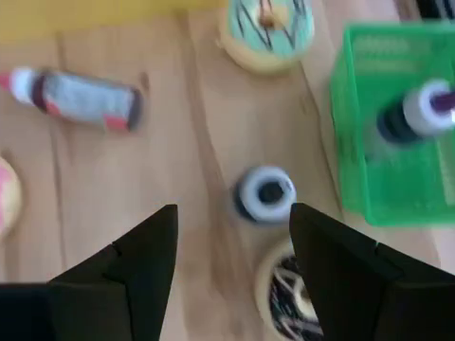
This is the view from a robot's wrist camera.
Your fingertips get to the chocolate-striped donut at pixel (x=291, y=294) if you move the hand five centimetres right, eleven centimetres down and eight centimetres forward.
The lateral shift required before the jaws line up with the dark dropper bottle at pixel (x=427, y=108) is twelve centimetres right.
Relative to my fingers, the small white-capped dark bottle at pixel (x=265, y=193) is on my right.
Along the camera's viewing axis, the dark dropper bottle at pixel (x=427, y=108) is eighteen centimetres out.
